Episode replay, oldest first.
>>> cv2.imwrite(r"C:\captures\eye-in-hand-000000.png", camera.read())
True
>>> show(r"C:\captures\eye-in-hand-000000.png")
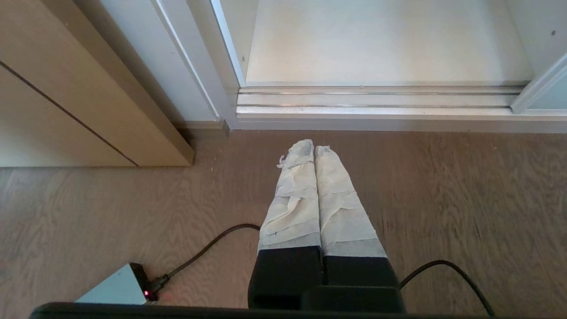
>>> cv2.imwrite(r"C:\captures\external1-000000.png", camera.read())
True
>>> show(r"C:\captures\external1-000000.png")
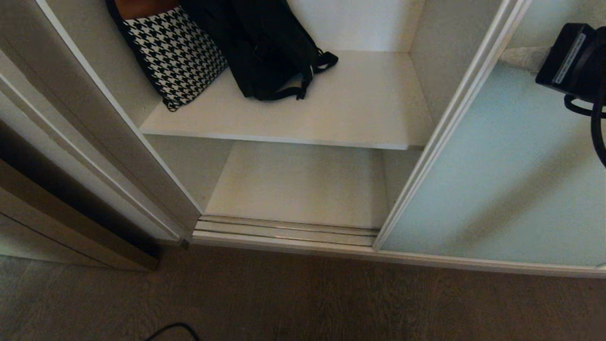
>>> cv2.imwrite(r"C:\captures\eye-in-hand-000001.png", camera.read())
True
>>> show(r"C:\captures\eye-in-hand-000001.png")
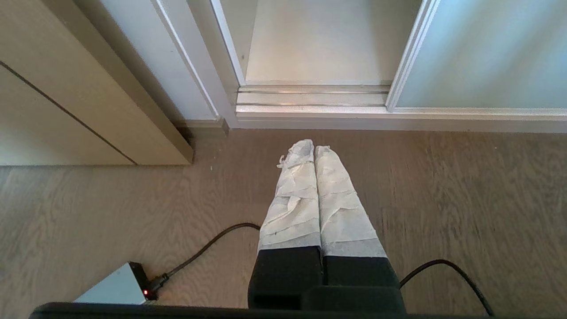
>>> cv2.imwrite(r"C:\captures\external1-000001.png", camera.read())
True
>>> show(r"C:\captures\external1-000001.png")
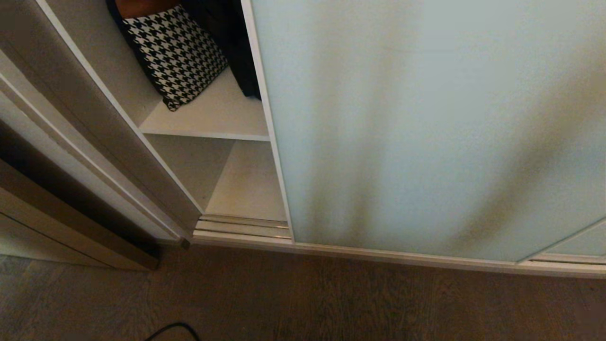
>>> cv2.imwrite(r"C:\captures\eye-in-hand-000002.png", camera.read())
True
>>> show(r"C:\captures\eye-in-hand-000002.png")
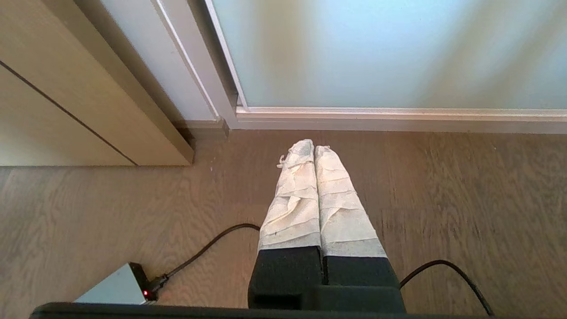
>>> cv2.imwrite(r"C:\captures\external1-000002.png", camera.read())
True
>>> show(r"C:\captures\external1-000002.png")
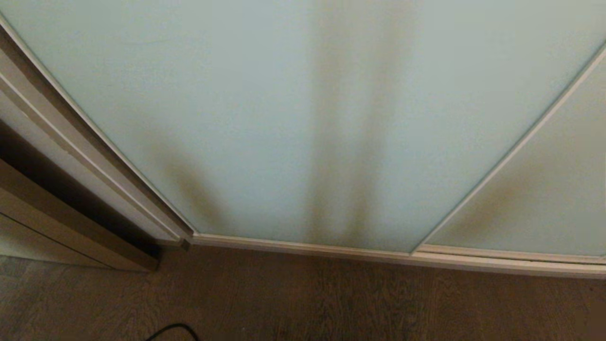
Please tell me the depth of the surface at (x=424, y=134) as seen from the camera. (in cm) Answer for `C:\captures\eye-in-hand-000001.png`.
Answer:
80.7 cm
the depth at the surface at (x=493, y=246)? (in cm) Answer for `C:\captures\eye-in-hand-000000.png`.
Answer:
67.1 cm
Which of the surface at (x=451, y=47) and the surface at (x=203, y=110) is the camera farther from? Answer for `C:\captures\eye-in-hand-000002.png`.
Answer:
the surface at (x=203, y=110)
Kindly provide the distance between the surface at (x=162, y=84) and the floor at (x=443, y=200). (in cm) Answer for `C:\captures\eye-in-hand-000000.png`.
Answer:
73.3 cm
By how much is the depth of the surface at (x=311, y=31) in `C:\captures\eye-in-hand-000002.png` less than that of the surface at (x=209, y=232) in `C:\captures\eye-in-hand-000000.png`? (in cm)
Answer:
18.1 cm
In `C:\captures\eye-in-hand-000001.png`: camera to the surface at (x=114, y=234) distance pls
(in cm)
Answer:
73.8 cm
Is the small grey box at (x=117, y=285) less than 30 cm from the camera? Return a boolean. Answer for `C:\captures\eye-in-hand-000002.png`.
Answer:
false
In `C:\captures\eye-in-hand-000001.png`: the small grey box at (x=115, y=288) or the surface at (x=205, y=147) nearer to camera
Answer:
the small grey box at (x=115, y=288)
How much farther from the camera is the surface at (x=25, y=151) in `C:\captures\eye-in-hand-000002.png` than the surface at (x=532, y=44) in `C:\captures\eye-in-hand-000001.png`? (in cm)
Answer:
19.2 cm
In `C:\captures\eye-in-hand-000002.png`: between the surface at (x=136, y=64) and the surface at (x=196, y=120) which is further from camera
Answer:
the surface at (x=196, y=120)
